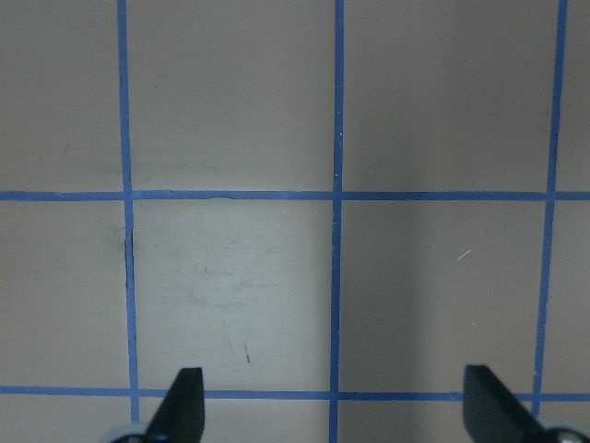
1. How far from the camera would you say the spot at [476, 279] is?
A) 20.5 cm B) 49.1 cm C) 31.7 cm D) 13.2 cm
B
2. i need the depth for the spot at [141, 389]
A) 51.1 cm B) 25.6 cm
A
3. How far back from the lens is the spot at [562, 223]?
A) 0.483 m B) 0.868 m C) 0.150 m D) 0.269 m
A
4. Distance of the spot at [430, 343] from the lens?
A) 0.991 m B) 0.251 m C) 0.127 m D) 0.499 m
D
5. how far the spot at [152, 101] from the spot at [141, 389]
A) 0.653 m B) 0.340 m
B
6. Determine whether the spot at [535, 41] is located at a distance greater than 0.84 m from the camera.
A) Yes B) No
B
